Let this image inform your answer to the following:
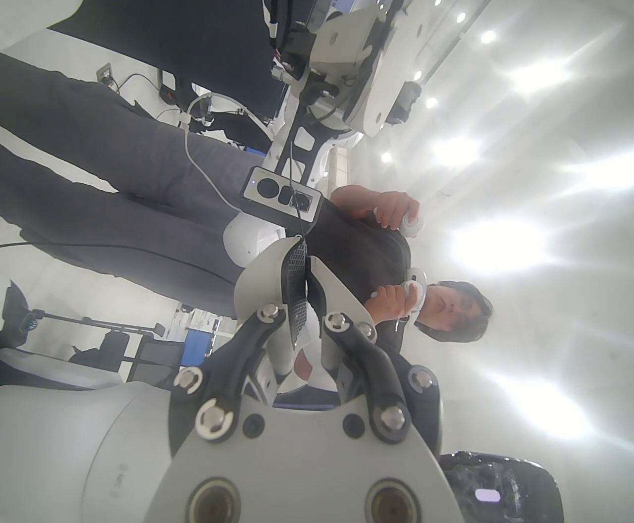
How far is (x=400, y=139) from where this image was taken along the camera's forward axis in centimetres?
514.1

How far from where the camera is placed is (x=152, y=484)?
27.9 cm

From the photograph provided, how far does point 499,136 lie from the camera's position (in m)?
3.060

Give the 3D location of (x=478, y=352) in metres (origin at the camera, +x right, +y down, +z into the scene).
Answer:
(1.878, 0.999, 2.524)

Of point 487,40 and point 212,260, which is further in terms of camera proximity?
point 487,40

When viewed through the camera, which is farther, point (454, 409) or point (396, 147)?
point (396, 147)

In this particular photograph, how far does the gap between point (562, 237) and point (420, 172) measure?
8.784 ft

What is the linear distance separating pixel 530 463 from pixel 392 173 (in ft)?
17.813

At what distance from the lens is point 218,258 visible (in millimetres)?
574

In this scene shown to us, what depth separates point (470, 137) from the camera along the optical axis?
3499 millimetres

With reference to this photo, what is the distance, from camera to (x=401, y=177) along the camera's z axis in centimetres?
477.3

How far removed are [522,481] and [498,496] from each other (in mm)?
55

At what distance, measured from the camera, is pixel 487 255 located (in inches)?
109.02

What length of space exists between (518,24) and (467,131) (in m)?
1.853

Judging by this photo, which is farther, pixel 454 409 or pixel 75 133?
pixel 454 409

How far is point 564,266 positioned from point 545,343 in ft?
2.410

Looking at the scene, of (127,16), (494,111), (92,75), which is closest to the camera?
(127,16)

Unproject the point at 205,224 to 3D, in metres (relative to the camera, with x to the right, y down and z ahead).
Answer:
(-0.256, -0.092, 0.586)

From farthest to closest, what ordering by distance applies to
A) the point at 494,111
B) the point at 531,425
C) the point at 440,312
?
the point at 494,111 → the point at 531,425 → the point at 440,312

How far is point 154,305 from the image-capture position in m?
3.138

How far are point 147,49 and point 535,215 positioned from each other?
3.387 m

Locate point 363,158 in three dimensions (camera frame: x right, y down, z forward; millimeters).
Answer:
(1432, -2656, 6039)

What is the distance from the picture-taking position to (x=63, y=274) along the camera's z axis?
1.394m
